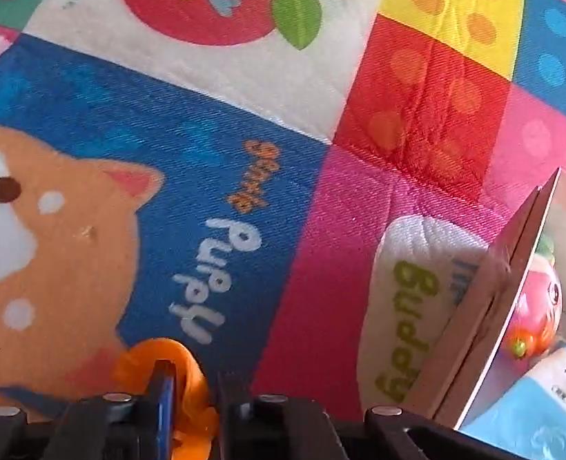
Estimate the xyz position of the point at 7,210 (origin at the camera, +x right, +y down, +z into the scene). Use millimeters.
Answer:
(-121, -10, 205)

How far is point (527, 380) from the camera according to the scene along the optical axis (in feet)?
0.578

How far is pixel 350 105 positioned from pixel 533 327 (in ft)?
0.527

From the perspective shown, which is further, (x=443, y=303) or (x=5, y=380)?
(x=443, y=303)

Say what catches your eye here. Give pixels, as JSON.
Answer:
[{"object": "orange toy", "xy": [190, 453]}]

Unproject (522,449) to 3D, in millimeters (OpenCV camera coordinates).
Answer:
(87, 74, 155)

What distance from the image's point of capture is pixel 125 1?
0.283 metres

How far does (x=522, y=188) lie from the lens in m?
0.302

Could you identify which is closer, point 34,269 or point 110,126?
point 34,269

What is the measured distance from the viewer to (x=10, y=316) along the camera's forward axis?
6.92 inches

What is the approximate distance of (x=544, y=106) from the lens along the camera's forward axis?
0.307m

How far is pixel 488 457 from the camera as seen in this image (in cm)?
7.5

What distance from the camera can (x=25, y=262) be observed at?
0.192 metres

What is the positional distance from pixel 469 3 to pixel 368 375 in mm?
253

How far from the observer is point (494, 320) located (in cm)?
16.2

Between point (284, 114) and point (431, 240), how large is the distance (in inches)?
4.17

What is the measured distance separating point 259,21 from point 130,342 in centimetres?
20.1

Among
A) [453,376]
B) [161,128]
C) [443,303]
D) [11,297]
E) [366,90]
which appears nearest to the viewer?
[453,376]
